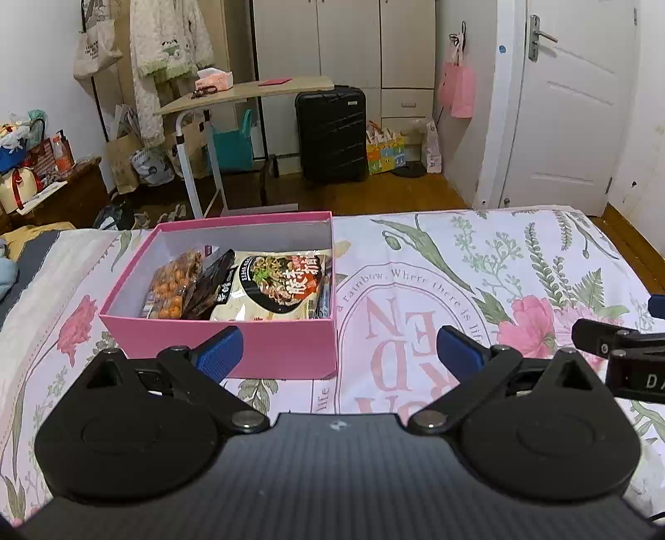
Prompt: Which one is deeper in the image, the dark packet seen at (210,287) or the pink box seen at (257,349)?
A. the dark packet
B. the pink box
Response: A

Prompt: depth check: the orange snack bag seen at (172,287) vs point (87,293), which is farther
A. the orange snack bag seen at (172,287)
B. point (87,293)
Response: B

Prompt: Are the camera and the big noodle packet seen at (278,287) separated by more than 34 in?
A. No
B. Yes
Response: A

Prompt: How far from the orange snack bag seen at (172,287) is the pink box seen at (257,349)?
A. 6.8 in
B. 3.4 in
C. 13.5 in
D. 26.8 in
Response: A

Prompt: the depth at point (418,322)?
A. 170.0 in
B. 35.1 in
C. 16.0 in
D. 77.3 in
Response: C

